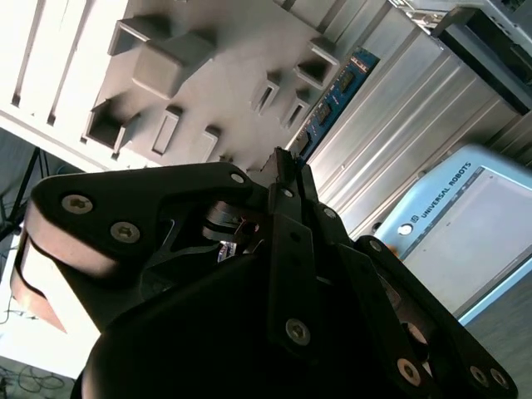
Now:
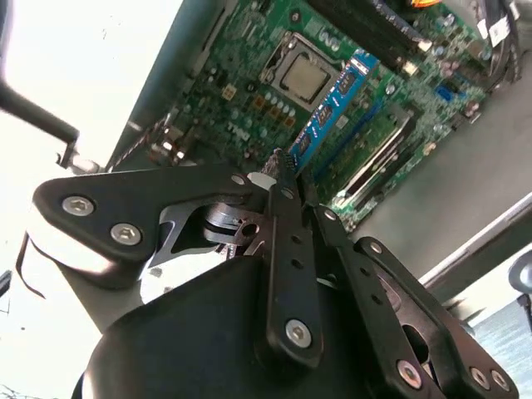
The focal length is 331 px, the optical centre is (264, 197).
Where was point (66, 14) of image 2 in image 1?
out of view
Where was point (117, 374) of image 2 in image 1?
on the gripper
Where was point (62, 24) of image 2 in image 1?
out of view
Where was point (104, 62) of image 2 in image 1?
out of view
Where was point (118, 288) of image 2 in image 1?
on the gripper
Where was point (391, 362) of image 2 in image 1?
on the gripper
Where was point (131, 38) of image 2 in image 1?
out of view
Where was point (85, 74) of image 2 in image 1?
out of view
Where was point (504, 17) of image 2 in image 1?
out of view
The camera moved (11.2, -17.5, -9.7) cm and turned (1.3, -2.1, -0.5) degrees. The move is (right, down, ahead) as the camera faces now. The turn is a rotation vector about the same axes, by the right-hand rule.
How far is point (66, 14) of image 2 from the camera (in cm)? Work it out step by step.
Same point in image 1: out of view, so can't triangulate
Depth ≈ 17.6 cm
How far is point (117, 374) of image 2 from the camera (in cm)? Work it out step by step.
Same point in image 1: it moves with the camera, so can't triangulate
Depth ≈ 5.2 cm
